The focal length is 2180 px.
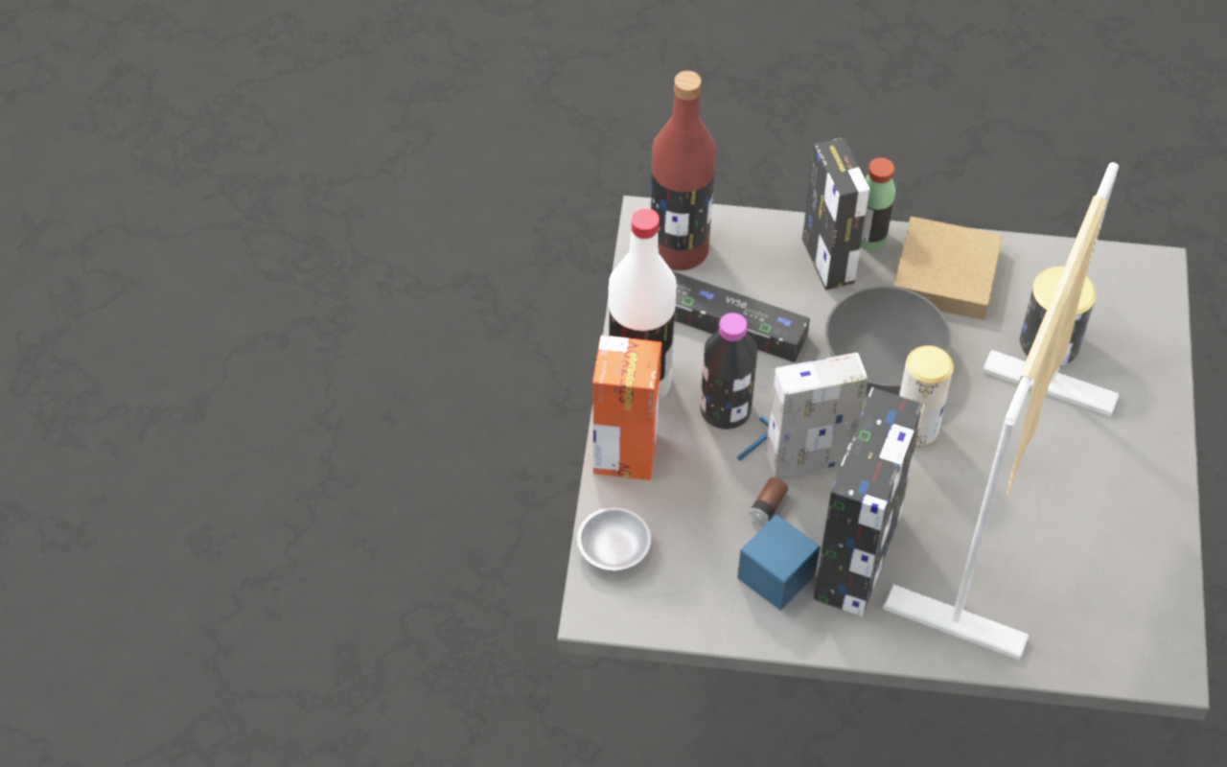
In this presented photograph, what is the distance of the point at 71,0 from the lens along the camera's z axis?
13.030 ft

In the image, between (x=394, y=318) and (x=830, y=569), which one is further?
(x=394, y=318)

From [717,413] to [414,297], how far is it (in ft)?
3.65

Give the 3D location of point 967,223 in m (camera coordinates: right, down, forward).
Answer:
(0.597, -0.269, 3.679)

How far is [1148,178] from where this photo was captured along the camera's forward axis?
374.2cm

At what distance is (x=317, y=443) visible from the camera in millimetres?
3403

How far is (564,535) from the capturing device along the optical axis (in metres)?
3.31

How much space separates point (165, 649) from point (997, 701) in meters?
1.21

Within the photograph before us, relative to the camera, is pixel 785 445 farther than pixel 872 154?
No

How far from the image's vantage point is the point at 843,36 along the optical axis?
3936 millimetres

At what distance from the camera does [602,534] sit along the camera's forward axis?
2.50 meters

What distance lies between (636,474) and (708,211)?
35.4 cm

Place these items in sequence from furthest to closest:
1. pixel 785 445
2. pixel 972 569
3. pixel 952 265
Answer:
pixel 952 265 > pixel 785 445 > pixel 972 569

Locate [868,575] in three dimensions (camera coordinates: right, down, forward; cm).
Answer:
(27.8, 20.9, 237.5)

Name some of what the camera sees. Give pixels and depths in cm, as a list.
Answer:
- hex key (756,442): 257.6 cm
- box (625,407): 243.8 cm

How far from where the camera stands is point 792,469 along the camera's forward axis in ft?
8.35

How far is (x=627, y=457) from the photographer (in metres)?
2.52

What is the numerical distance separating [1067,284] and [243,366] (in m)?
1.66
